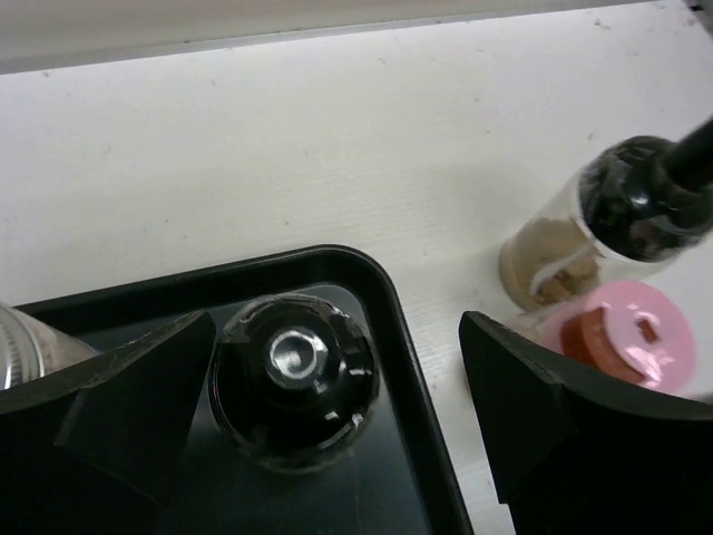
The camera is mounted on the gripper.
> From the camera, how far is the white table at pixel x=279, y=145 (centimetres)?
Looks like 31 centimetres.
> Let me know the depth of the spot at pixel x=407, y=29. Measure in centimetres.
Looks like 37 centimetres.
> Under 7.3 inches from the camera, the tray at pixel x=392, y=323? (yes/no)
no
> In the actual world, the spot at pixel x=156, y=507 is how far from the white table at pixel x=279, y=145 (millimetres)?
It comes to 252 millimetres.
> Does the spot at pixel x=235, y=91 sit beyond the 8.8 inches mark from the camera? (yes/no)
yes
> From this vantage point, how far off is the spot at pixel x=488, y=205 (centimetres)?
The depth is 31 centimetres.
